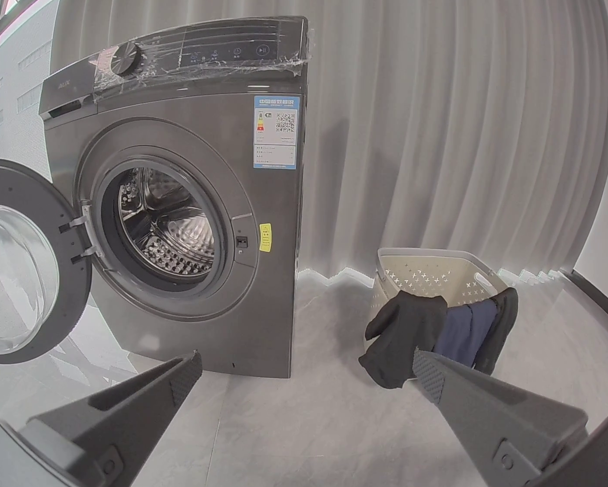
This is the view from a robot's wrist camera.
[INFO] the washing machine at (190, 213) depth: 69.8 centimeters
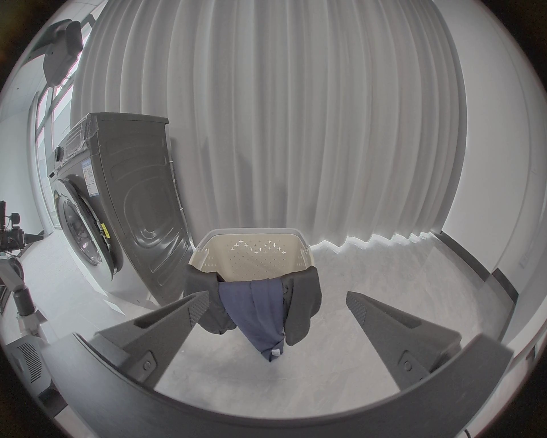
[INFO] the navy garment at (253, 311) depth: 37.6 centimeters
